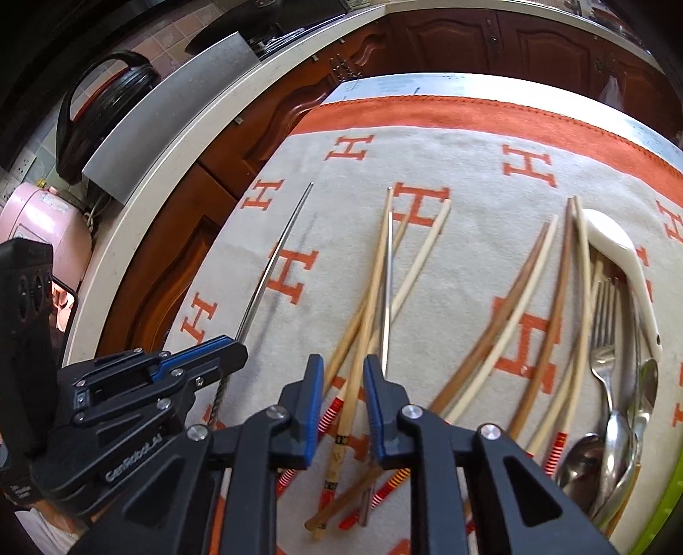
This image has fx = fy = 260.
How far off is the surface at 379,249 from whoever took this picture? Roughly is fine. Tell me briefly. Maybe 17 cm.
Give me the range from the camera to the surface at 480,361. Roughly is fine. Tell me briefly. I'd estimate 12 cm.
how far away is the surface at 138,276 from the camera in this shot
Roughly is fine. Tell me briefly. It's about 27 cm away.
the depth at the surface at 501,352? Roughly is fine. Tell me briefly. Depth: 12 cm.
